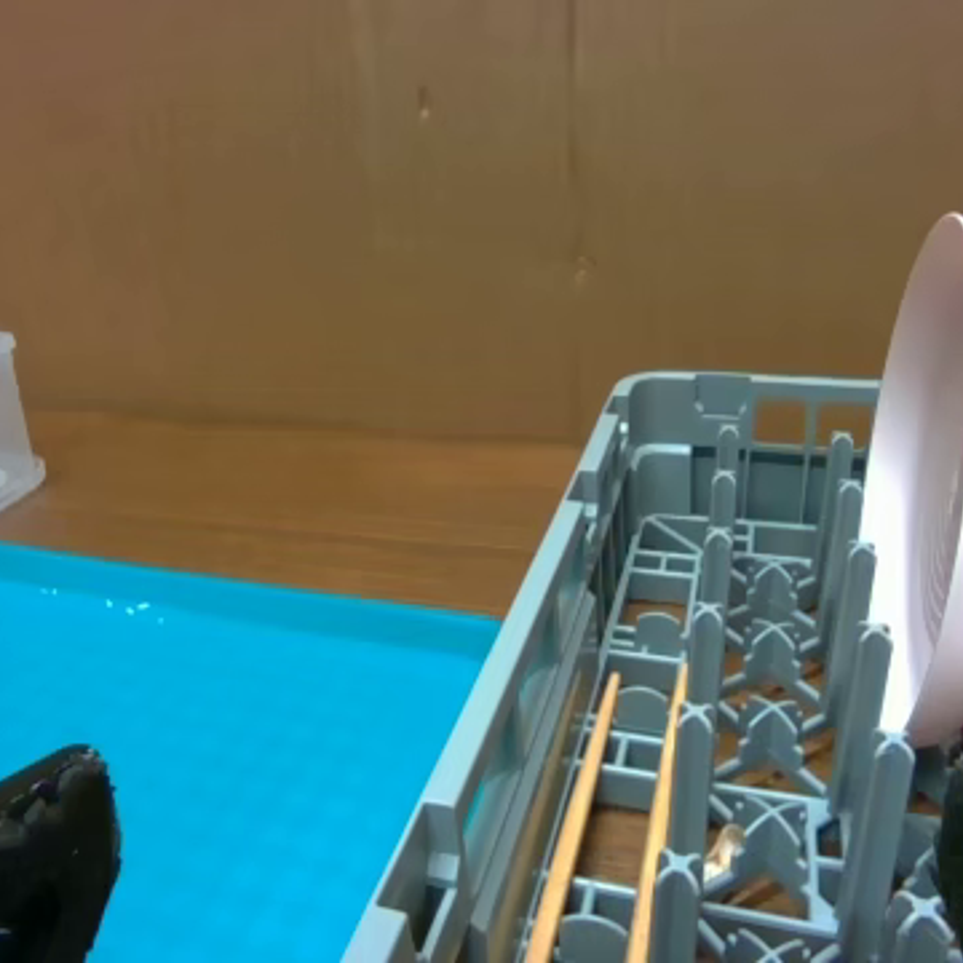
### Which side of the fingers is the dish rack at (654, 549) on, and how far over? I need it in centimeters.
Probably 7.0 cm right.

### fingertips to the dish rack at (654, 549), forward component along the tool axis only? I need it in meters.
Approx. 0.356 m.

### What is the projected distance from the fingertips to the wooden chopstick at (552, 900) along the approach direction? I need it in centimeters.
About 11.9 cm, forward only.

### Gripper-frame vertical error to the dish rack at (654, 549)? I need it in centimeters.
The gripper should go 16.8 cm down.

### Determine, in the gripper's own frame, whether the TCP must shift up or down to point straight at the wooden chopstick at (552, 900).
Move down.

